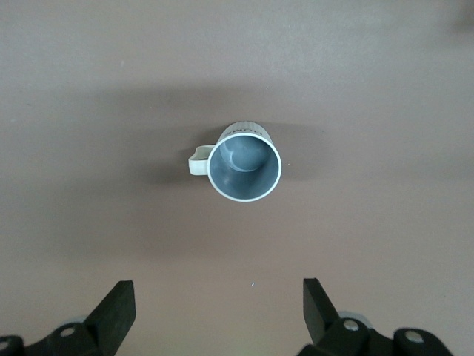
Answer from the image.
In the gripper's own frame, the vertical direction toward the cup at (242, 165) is up.
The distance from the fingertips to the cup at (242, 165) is 0.27 metres.
